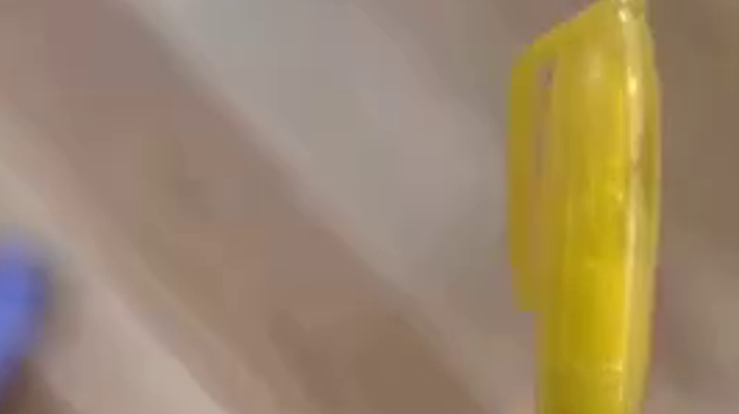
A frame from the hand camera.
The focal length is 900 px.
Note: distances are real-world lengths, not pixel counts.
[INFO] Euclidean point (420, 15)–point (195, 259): 3 inches
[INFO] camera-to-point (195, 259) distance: 8 inches
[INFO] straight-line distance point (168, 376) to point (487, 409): 3 inches
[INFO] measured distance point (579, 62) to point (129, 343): 5 inches
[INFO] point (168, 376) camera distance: 8 inches
